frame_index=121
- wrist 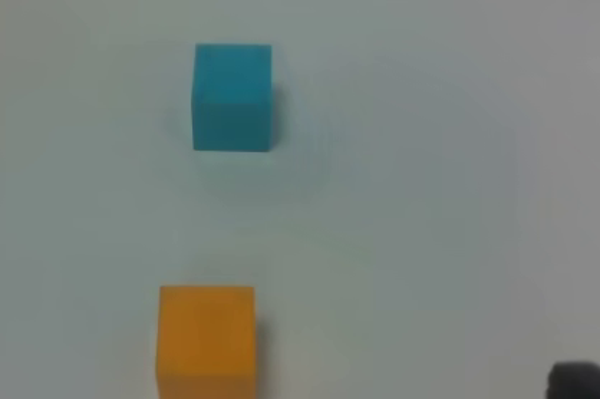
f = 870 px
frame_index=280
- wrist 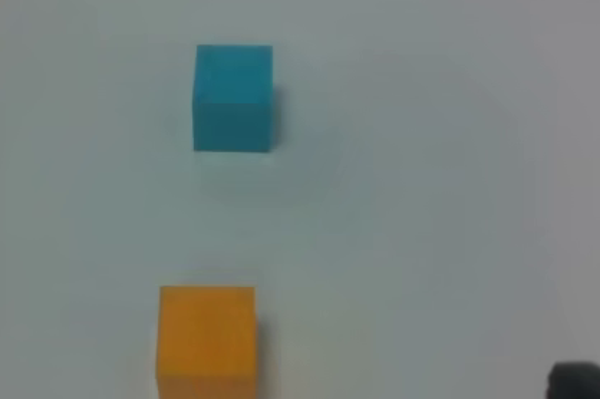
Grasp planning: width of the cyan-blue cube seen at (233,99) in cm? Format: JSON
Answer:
{"estimate_cm": 3.6}
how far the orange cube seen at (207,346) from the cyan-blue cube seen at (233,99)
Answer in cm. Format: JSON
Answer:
{"estimate_cm": 12.0}
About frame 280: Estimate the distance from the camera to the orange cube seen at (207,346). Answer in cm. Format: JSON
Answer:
{"estimate_cm": 31.9}
